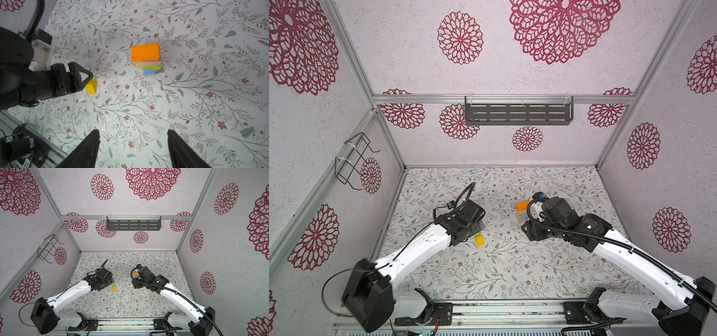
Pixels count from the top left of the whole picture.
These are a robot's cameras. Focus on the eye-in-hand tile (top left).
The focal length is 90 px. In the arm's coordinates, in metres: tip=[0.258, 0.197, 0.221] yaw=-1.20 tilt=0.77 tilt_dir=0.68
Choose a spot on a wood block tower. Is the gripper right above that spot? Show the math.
Wood block tower: pixel (147, 58)
Going straight down, the gripper lands at: (151, 117)
Offset right in the image ≈ 0.008 m, after correcting for the viewing angle (in raw pixels, the point is left of the landing spot)
Offset up in the image ≈ 0.118 m
Image right, in the arm's axes = (cos(yaw), sin(yaw)) = (cos(-1.20), sin(-1.20)) = (0.362, -0.932)
Image up, in the arm's axes = (-sin(yaw), cos(yaw)) = (0.932, 0.362)
Move = offset right * image right + offset up * image up = 0.008 * (0.362, -0.932) + 0.118 * (0.932, 0.362) = (0.113, 0.035) m
Goal = tip + move = (0.258, 0.197) + (0.113, 0.035) = (0.371, 0.232) m
Length of the move = sqrt(0.113^2 + 0.035^2) = 0.118 m
Lined up (within 0.02 m)? 0.118 >= 0.02, so no
